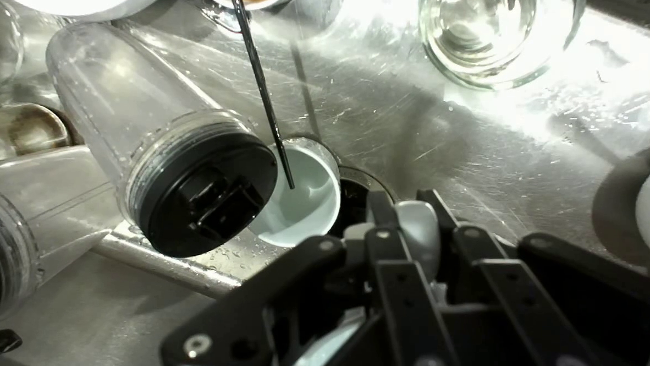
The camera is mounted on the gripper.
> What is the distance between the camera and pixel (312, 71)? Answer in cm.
36.4cm or so.
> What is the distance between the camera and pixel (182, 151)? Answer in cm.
23.4cm or so.
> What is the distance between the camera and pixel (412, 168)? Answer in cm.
37.7cm or so.
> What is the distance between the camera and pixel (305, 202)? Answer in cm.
38.0cm or so.
